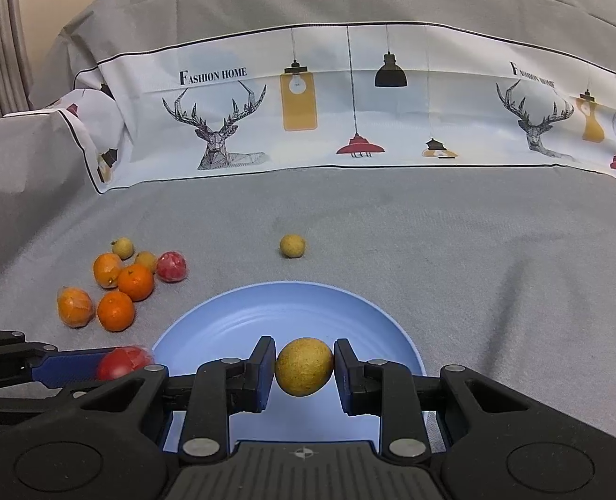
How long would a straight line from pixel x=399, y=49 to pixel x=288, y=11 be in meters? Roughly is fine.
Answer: Around 0.21 m.
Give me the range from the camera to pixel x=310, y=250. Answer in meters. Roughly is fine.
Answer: The camera is 0.38 m from pixel x=310, y=250.
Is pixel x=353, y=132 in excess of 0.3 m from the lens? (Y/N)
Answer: Y.
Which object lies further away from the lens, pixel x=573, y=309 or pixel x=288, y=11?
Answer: Pixel x=288, y=11 is the more distant one.
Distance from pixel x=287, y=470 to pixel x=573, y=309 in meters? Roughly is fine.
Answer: Looks like 0.34 m.
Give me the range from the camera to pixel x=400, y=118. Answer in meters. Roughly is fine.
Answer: Estimated at 0.59 m.
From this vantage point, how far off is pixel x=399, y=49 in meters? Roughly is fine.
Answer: It's 0.53 m away.
